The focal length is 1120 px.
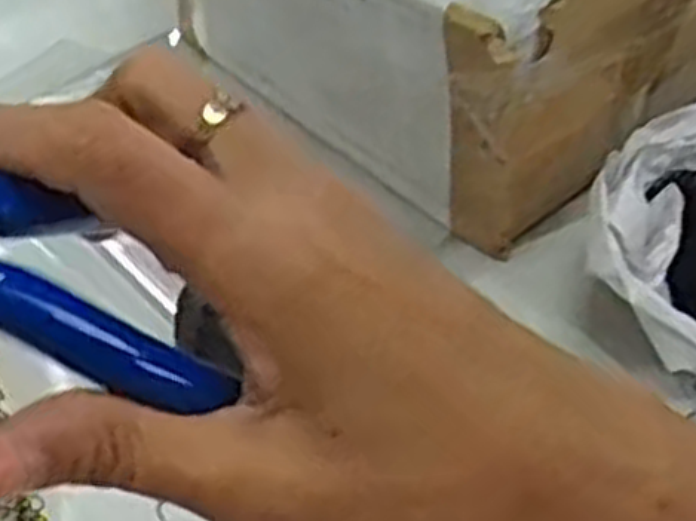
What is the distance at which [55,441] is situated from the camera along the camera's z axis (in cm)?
20.7

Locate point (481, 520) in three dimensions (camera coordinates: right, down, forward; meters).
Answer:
(0.026, 0.052, 0.230)

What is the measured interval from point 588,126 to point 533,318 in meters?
0.112

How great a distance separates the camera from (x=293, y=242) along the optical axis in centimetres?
21.8

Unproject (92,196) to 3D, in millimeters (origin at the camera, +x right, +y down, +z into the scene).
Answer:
(-49, -12, 211)

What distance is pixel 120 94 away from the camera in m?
0.238

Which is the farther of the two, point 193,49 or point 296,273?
point 193,49

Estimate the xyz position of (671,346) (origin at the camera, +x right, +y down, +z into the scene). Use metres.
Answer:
(0.150, 0.039, 0.535)

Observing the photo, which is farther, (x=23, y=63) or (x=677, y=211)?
(x=23, y=63)

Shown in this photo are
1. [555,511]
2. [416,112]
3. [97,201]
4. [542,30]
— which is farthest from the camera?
[416,112]

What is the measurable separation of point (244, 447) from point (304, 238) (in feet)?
0.139

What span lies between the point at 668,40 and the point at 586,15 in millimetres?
93

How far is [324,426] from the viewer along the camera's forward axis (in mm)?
223

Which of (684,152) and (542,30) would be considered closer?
(542,30)

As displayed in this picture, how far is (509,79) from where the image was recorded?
519 mm

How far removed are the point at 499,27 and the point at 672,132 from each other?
0.132m

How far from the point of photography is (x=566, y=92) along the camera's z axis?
1.847 feet

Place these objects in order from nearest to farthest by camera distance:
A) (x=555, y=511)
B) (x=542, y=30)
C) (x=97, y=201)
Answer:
1. (x=97, y=201)
2. (x=555, y=511)
3. (x=542, y=30)

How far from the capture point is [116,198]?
0.211 m

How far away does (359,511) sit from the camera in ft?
0.729

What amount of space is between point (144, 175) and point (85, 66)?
1.769 ft

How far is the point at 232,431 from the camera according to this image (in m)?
0.220

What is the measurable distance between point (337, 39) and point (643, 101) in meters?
0.182
